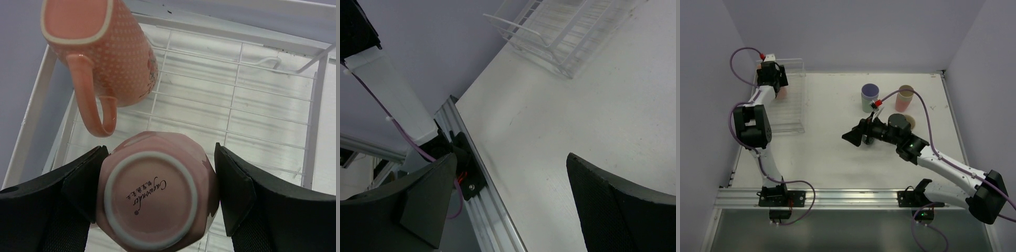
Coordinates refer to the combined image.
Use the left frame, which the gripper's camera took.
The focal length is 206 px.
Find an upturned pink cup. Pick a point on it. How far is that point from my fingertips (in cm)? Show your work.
Where the fingertips would meet: pixel (159, 161), depth ≈ 14.8 cm
Upturned pink cup: pixel (152, 194), depth ≈ 10.3 cm
Forward = object depth - fingertip depth = 10.3 - 14.8 = -4.5 cm
Right of the fingertips ≈ -0.1 cm
Down from the fingertips ≈ 0.9 cm
Straight-line distance = sqrt(forward^2 + right^2 + down^2) = sqrt((-4.5)^2 + (-0.1)^2 + 0.9^2) = 4.6 cm
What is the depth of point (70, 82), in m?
0.28
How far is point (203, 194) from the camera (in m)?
0.10
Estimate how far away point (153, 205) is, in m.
0.10
